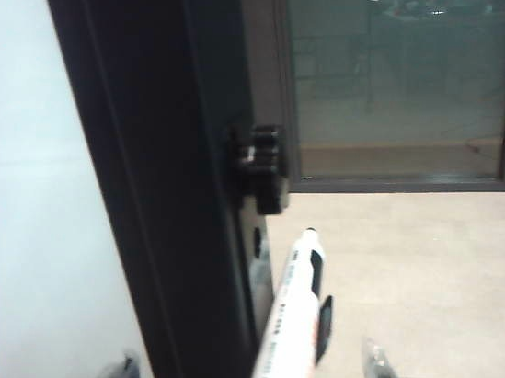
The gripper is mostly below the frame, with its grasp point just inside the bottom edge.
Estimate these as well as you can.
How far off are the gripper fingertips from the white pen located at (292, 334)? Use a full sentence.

Right now, the white pen located at (292, 334) is 1.7 centimetres from the gripper tips.

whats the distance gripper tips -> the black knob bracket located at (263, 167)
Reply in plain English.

Distance from the fingertips to the black knob bracket located at (263, 167): 4.5 centimetres.

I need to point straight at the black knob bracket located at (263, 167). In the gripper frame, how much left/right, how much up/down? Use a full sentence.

The in-plane displacement from the gripper axis to the black knob bracket located at (263, 167) amounts to 0.2 centimetres to the right and 3.9 centimetres up.

